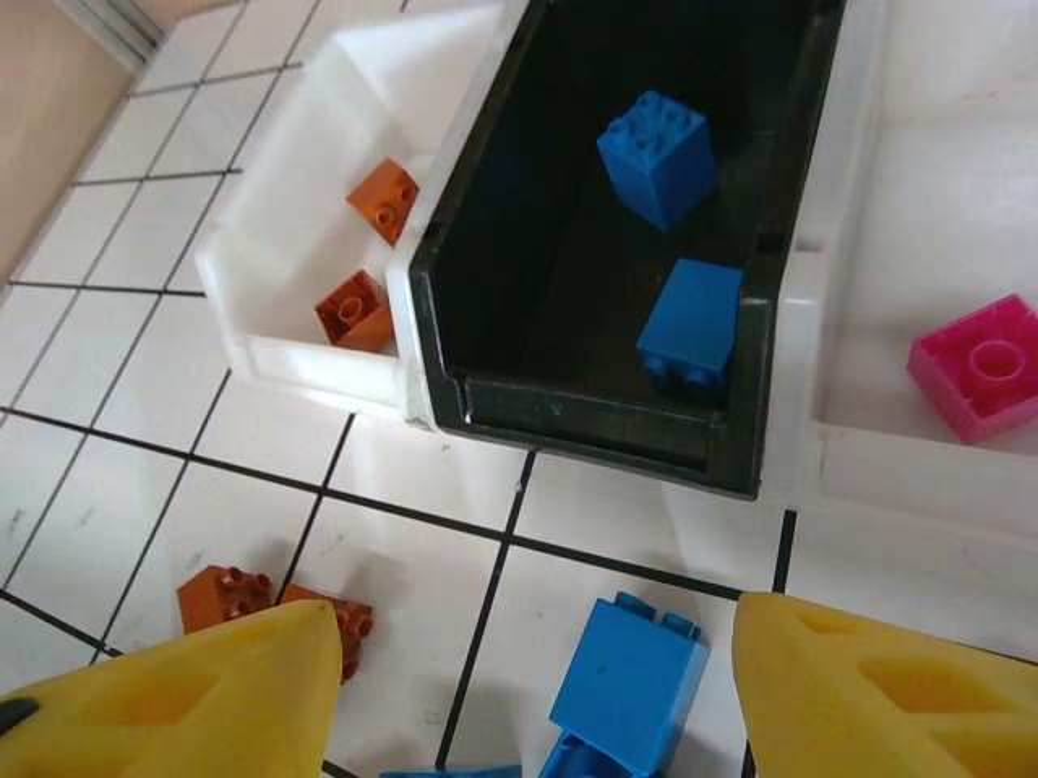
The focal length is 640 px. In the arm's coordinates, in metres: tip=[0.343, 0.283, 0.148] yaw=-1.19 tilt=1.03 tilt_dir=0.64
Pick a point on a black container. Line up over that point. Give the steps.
Black container: at (539, 276)
Where the gripper would land: (681, 689)
Error right in the image: about -0.041 m
Error up in the image: about 0.167 m
Image right, in the arm's axes = (cos(yaw), sin(yaw)) = (cos(-1.19), sin(-1.19)) = (0.372, -0.928)
Image up, in the arm's axes = (-sin(yaw), cos(yaw)) = (0.928, 0.372)
Move = error right * image right + error up * image up = -0.041 * (0.372, -0.928) + 0.167 * (0.928, 0.372) = (0.140, 0.100) m
Goal = tip + move = (0.343, 0.283) + (0.140, 0.100) = (0.483, 0.383) m
Distance to move = sqrt(0.140^2 + 0.100^2) = 0.172 m
Lined up already (within 0.02 m)? 0.172 >= 0.02, so no
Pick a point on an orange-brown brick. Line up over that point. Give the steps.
Orange-brown brick: at (383, 198)
Where the gripper would land: (681, 689)
Error right in the image: about -0.115 m
Error up in the image: about 0.228 m
Image right, in the arm's axes = (cos(yaw), sin(yaw)) = (cos(-1.19), sin(-1.19)) = (0.372, -0.928)
Image up, in the arm's axes = (-sin(yaw), cos(yaw)) = (0.928, 0.372)
Move = error right * image right + error up * image up = -0.115 * (0.372, -0.928) + 0.228 * (0.928, 0.372) = (0.169, 0.192) m
Goal = tip + move = (0.343, 0.283) + (0.169, 0.192) = (0.512, 0.475) m
Distance to move = sqrt(0.169^2 + 0.192^2) = 0.256 m
Lined up already (within 0.02 m)? 0.256 >= 0.02, so no
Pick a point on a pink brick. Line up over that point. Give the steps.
Pink brick: at (975, 365)
Where the gripper would land: (681, 689)
Error right in the image: about 0.098 m
Error up in the image: about 0.083 m
Image right, in the arm's axes = (cos(yaw), sin(yaw)) = (cos(-1.19), sin(-1.19)) = (0.372, -0.928)
Image up, in the arm's axes = (-sin(yaw), cos(yaw)) = (0.928, 0.372)
Move = error right * image right + error up * image up = 0.098 * (0.372, -0.928) + 0.083 * (0.928, 0.372) = (0.113, -0.060) m
Goal = tip + move = (0.343, 0.283) + (0.113, -0.060) = (0.456, 0.223) m
Distance to move = sqrt(0.113^2 + (-0.060)^2) = 0.128 m
Lined up already (within 0.02 m)? 0.128 >= 0.02, so no
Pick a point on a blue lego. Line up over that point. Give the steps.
Blue lego: at (657, 154)
Where the gripper would land: (681, 689)
Error right in the image: about 0.020 m (measured in the arm's xy plane; from this camera angle, the point appears left of the landing spot)
Error up in the image: about 0.186 m
Image right, in the arm's axes = (cos(yaw), sin(yaw)) = (cos(-1.19), sin(-1.19)) = (0.372, -0.928)
Image up, in the arm's axes = (-sin(yaw), cos(yaw)) = (0.928, 0.372)
Move = error right * image right + error up * image up = 0.020 * (0.372, -0.928) + 0.186 * (0.928, 0.372) = (0.180, 0.051) m
Goal = tip + move = (0.343, 0.283) + (0.180, 0.051) = (0.523, 0.334) m
Distance to move = sqrt(0.180^2 + 0.051^2) = 0.187 m
Lined up already (within 0.02 m)? 0.187 >= 0.02, so no
